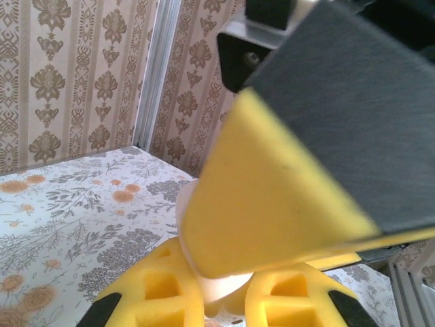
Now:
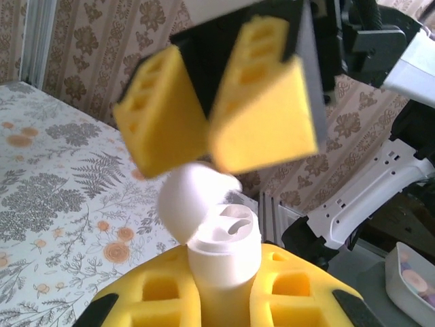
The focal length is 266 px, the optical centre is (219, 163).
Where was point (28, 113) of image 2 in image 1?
[134, 171]
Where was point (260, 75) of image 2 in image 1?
moved
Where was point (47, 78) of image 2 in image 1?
[153, 142]
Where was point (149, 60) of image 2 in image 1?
moved
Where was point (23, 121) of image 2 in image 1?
[129, 178]
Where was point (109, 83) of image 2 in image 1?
[206, 141]
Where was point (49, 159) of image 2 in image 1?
[146, 214]
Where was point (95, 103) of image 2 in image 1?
[193, 161]
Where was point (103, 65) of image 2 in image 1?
[201, 124]
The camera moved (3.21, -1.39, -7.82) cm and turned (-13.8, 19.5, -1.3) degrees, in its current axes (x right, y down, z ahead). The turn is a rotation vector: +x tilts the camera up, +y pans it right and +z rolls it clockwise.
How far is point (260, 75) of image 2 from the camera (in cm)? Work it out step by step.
Match in image 1: it moved, so can't triangulate
Estimated depth ~ 8.5 cm
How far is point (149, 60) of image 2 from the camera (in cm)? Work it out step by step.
Match in image 1: it moved, so can't triangulate
Estimated depth ~ 13.1 cm
